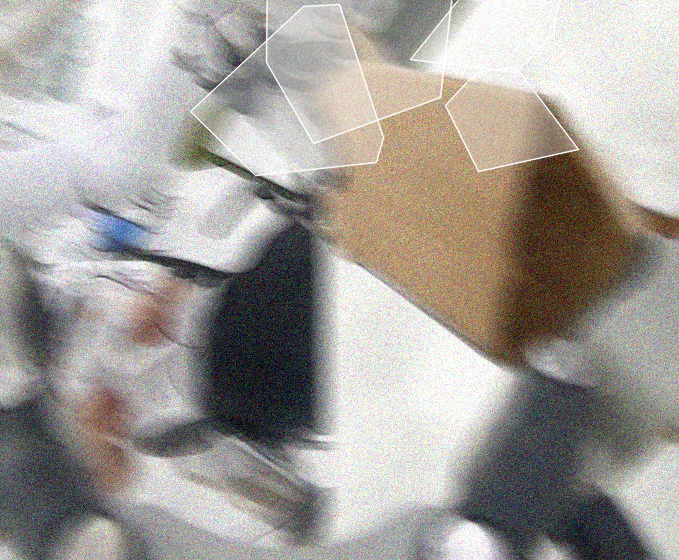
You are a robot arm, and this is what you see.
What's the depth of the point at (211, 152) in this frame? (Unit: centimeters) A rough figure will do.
106 cm

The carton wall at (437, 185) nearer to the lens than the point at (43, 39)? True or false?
True

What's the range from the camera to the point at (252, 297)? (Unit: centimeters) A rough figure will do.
65 cm

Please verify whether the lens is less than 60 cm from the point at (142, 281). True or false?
False

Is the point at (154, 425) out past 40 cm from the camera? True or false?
True

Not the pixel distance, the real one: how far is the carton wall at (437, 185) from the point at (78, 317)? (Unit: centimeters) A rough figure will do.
96 cm

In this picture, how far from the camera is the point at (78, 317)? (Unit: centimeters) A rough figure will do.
95 cm

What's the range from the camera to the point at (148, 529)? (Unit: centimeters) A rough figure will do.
7 cm

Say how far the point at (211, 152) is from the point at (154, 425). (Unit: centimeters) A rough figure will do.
57 cm

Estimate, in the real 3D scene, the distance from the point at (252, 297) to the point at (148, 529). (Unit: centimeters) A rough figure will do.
59 cm

